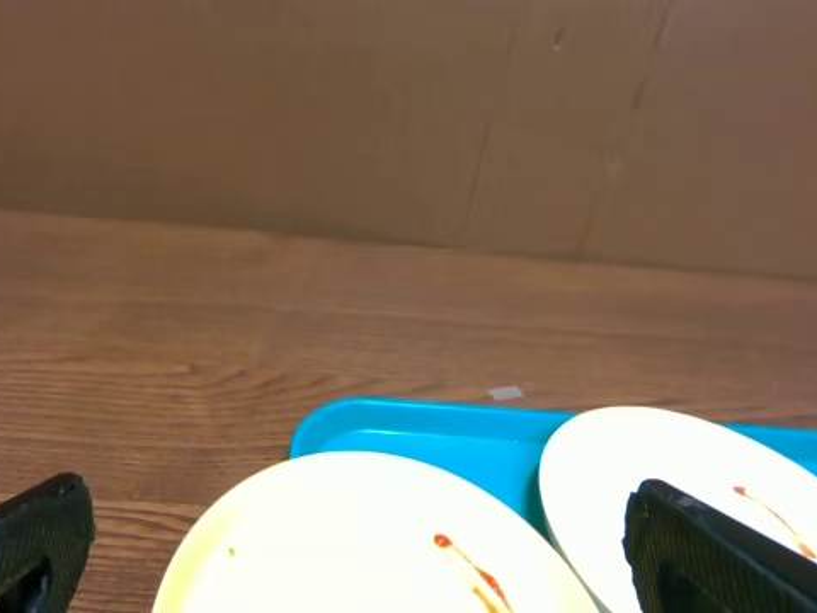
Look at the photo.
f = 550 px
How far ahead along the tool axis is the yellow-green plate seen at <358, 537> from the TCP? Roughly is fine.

13 centimeters

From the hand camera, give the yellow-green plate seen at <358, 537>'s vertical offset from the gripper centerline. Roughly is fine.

15 centimeters down

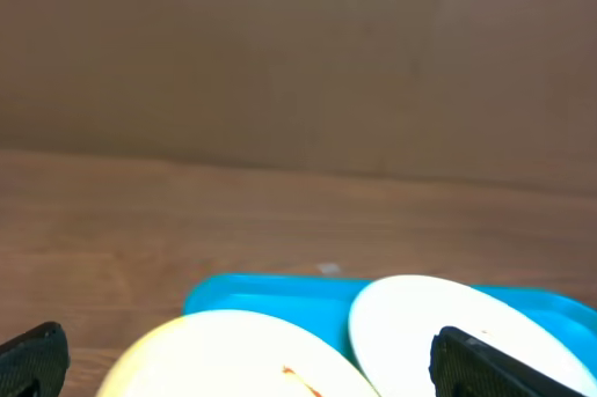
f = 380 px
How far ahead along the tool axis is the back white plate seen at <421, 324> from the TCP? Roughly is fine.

20 centimeters

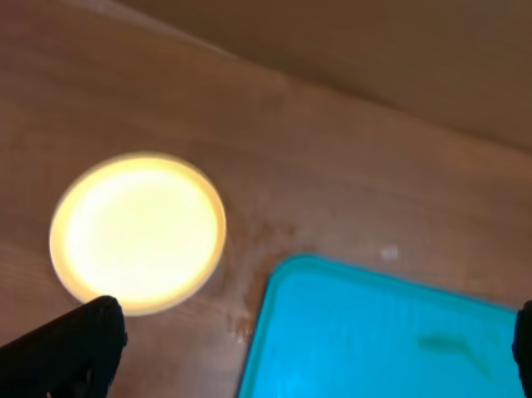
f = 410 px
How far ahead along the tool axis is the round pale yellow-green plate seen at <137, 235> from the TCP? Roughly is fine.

32 centimeters

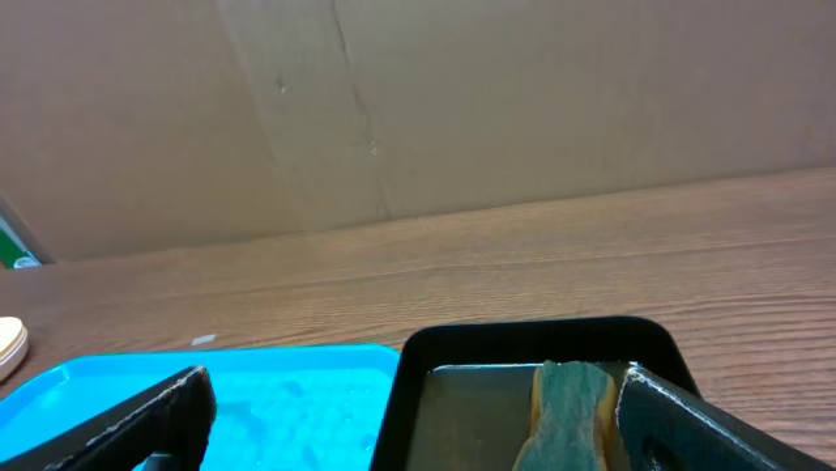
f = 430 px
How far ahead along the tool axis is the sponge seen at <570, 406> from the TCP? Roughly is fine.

12 centimeters

